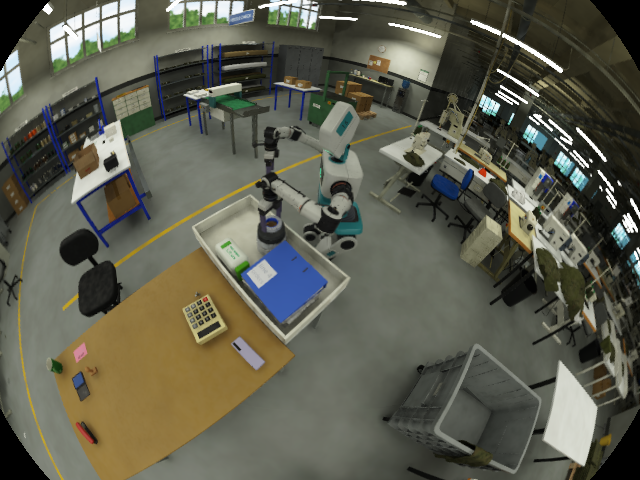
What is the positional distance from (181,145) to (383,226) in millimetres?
3887

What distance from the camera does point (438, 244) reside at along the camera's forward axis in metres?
2.551

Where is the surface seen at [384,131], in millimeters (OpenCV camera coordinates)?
(1640, -2759, 4907)

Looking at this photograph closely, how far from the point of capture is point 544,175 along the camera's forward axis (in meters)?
2.312

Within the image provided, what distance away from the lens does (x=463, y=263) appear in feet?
7.893

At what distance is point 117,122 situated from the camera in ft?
7.866

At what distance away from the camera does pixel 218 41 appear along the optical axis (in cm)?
388.3

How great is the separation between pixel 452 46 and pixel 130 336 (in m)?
10.168

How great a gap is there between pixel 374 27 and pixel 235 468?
35.264 ft

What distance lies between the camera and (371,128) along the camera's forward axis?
191.85 inches

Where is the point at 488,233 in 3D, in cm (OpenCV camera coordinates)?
(197.7, -7.6, 202.5)

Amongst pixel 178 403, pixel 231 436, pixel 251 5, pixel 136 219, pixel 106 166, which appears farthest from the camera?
pixel 251 5

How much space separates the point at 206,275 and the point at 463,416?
2195 mm

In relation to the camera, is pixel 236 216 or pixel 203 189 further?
pixel 203 189

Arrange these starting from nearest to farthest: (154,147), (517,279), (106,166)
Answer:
(106,166)
(517,279)
(154,147)

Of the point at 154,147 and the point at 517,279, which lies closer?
the point at 517,279

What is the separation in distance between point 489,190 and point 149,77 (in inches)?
302.37

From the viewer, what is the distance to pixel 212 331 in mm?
840

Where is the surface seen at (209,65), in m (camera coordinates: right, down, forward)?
(-3.199, -5.051, 4.294)

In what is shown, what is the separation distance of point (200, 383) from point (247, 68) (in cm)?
715.5

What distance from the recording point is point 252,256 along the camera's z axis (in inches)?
45.98

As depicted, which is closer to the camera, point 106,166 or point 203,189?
point 106,166

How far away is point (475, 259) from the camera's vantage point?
232.3 centimetres
